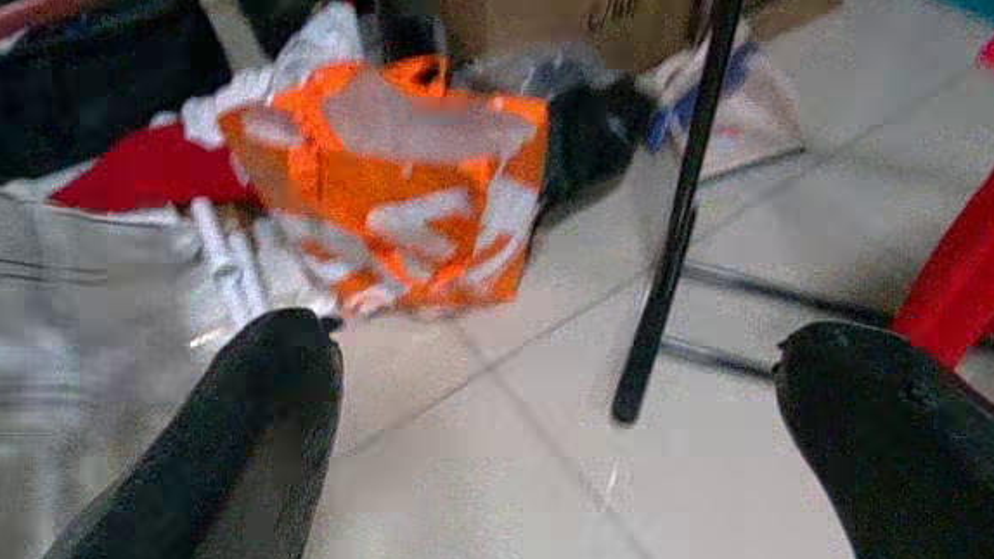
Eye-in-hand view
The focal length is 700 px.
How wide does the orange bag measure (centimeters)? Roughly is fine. About 34 centimeters across.
